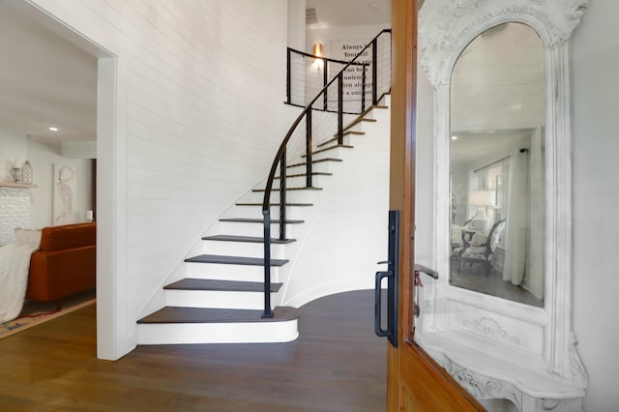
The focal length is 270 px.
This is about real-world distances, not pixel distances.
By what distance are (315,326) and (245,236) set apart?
1366 mm

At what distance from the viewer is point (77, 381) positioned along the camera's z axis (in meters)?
1.79

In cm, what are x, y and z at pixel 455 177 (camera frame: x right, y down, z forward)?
(59, -12, 111)

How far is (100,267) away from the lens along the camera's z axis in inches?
79.7

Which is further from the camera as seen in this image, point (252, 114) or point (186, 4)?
point (252, 114)

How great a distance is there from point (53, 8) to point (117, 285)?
1813 millimetres

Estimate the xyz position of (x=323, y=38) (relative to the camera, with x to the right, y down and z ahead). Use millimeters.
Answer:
(329, -3942, 6406)

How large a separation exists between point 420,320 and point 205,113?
3.12m

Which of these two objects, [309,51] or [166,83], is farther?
[309,51]

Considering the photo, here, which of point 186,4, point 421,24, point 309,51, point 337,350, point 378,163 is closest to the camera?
point 421,24

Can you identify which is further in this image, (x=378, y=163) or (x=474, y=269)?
(x=378, y=163)

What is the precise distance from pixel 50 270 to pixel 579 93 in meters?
4.09

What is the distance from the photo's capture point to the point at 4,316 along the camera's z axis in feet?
8.80

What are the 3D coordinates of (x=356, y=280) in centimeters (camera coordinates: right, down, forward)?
(62, 100, 362)

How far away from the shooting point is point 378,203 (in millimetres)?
3650

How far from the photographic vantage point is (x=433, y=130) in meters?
1.11

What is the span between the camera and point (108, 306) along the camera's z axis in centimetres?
203

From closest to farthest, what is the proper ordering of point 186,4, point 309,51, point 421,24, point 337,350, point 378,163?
1. point 421,24
2. point 337,350
3. point 186,4
4. point 378,163
5. point 309,51

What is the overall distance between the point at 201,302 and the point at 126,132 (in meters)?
1.60

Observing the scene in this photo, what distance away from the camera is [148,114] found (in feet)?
7.67

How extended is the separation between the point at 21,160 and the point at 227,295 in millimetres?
6916

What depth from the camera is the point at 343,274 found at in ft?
11.7

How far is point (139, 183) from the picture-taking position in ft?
7.40
